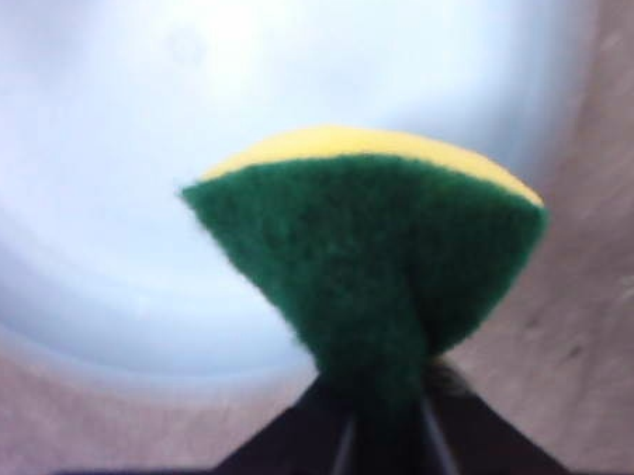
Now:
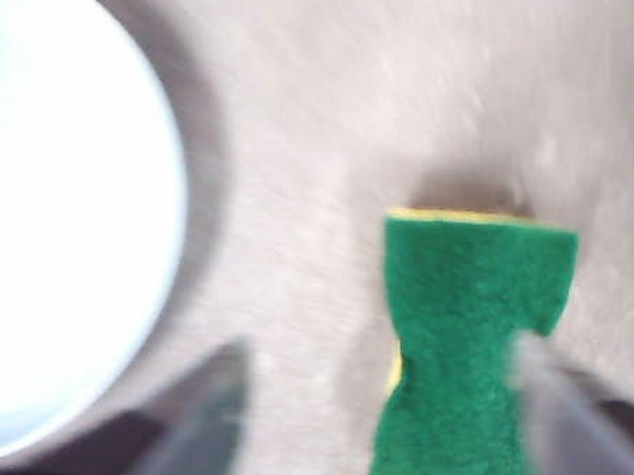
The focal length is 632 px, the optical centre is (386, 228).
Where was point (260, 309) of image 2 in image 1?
hidden
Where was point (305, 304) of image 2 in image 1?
hidden
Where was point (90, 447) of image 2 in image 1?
on the gripper
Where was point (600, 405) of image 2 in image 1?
on the gripper
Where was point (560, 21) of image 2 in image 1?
out of view
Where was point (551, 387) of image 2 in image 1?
on the gripper
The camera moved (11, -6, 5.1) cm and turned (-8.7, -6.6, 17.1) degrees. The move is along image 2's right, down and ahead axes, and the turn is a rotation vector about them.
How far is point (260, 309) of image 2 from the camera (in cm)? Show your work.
Match in image 1: hidden, so can't triangulate
Depth ≈ 25.4 cm
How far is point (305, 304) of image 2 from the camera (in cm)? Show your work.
Match in image 1: hidden, so can't triangulate
Depth ≈ 25.3 cm
